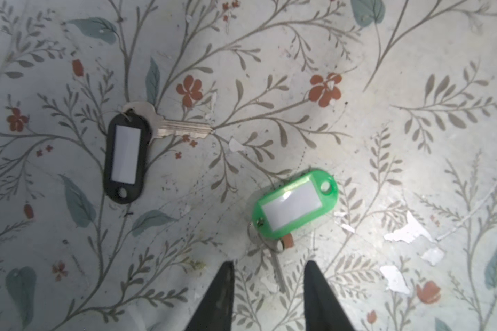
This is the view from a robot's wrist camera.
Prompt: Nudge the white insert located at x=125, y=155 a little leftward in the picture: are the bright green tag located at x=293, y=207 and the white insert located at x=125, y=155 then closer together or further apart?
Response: Further apart.

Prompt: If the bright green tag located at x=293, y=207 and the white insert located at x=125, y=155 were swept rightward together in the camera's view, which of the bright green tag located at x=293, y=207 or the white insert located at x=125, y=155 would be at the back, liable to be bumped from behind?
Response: The white insert.

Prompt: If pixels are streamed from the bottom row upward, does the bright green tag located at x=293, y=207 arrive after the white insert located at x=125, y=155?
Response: No.

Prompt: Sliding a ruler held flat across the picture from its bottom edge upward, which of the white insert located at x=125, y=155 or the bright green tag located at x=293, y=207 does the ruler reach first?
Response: The bright green tag.

